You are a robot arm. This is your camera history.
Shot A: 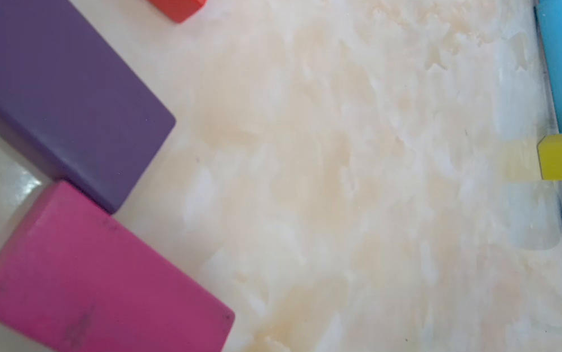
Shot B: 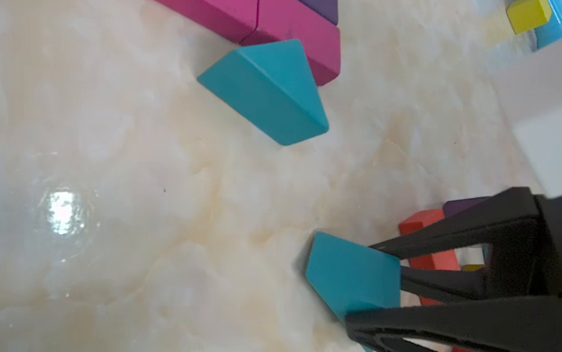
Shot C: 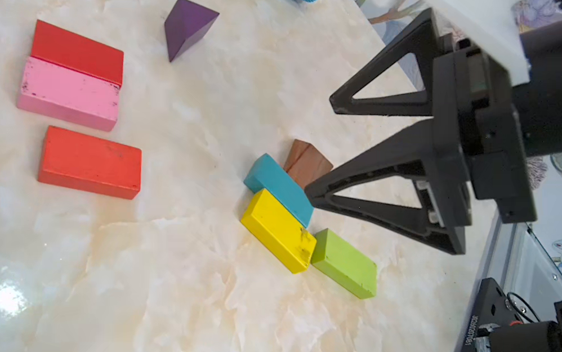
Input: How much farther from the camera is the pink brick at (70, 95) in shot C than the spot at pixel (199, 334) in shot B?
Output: 3.0 in
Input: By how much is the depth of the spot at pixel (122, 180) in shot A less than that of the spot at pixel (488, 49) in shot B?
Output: 13.7 in
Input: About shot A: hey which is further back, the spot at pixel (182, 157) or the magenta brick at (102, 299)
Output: the spot at pixel (182, 157)
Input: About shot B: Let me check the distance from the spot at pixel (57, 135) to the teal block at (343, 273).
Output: 5.3 in
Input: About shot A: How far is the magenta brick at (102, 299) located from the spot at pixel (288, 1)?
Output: 4.8 in
